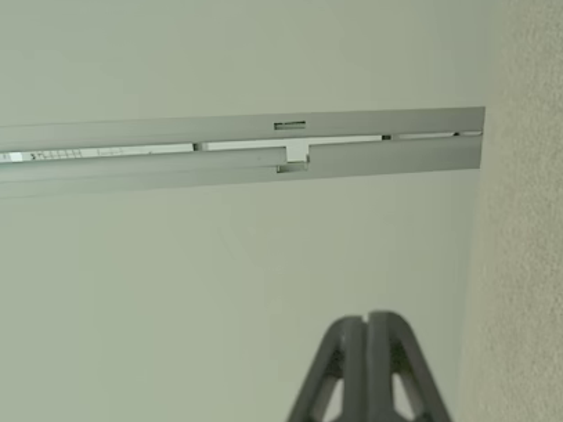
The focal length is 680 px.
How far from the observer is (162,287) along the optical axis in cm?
84.0

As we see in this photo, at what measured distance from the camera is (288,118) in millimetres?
772

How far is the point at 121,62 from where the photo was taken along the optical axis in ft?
2.436

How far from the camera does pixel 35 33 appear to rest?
726 millimetres

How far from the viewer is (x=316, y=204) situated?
2.645 feet

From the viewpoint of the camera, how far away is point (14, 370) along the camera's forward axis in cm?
87.4

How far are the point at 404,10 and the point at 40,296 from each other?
0.529m

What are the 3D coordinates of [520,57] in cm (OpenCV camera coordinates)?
(12.2, -7.8, 34.8)

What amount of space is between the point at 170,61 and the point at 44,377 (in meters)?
0.434

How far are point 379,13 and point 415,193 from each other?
0.679 feet

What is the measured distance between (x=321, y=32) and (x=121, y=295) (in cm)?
38.8

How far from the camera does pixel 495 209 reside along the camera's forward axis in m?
0.394

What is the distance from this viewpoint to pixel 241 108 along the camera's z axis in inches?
30.21

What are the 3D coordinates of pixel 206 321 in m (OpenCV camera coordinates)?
(-0.094, 0.142, 0.864)

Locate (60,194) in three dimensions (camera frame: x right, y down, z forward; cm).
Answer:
(-24.4, -1.5, 78.5)

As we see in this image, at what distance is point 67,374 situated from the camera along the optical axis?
88.0 centimetres
